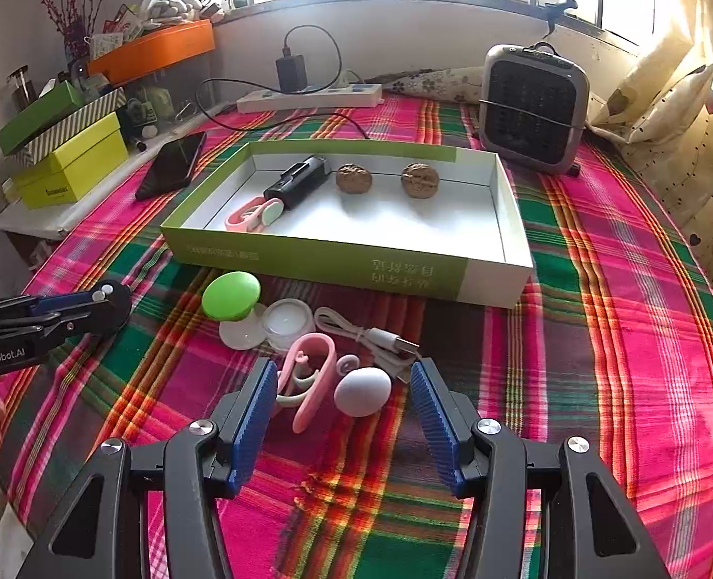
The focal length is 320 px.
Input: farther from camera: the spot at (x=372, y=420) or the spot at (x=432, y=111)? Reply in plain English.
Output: The spot at (x=432, y=111) is the farther one.
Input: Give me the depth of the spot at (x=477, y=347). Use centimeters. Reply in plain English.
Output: I'd say 16.3 centimeters.
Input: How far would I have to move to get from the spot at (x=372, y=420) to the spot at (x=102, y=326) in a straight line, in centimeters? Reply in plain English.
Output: 17.9 centimeters
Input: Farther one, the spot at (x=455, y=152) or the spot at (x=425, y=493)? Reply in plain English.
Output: The spot at (x=455, y=152) is further.
